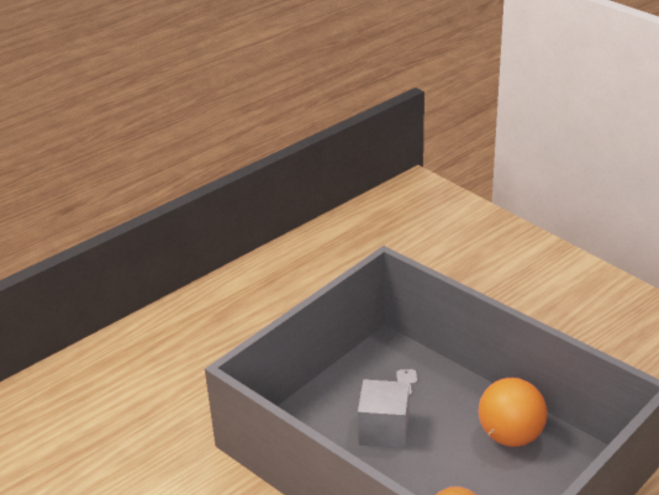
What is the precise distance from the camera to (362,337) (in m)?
1.371

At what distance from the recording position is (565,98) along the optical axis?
171.7cm

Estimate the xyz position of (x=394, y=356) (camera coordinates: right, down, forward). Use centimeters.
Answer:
(8.1, 13.6, 135.0)

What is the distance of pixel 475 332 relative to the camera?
1283mm

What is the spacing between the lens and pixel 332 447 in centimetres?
106.6

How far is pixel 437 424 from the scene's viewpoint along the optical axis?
125.0 centimetres

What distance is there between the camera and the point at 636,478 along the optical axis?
3.725ft

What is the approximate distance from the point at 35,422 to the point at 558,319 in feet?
2.197

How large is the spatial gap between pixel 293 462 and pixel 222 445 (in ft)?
0.416

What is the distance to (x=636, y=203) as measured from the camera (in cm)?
169.5

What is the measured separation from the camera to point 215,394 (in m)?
1.179

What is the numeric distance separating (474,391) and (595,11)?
65.0cm

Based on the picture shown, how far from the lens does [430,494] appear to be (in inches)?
45.83

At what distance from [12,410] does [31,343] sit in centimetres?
9.1

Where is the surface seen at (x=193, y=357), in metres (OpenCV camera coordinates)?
(-0.173, 0.139, 1.367)

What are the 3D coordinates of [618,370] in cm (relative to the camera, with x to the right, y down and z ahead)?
(31.0, 13.2, 114.9)
